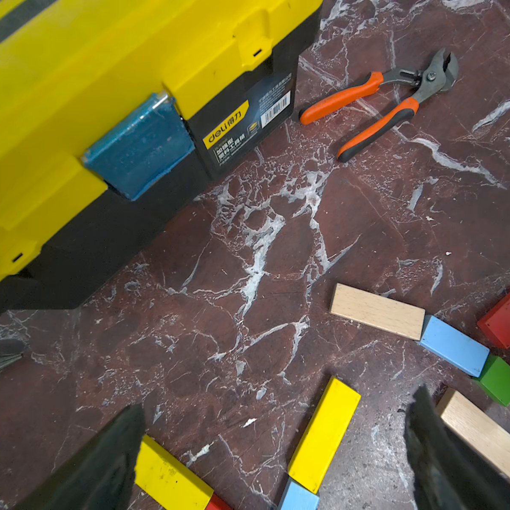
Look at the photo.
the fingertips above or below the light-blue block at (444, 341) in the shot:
Below.
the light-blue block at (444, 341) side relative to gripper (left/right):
Right.
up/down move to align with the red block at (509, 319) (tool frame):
0.093 m down.
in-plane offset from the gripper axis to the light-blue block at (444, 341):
0.168 m to the right and 0.109 m down.
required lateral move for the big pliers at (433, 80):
Right.
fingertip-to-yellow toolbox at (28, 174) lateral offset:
0.138 m to the left.
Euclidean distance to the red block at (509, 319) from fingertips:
0.297 m.
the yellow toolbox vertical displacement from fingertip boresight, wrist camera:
0.053 m up.
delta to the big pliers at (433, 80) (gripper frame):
0.190 m to the right, 0.107 m up and 0.325 m forward.
